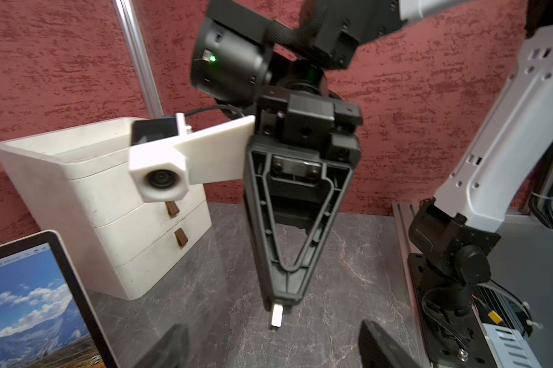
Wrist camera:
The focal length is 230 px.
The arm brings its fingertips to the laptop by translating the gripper 27cm to the left, 17cm down and 10cm forward.
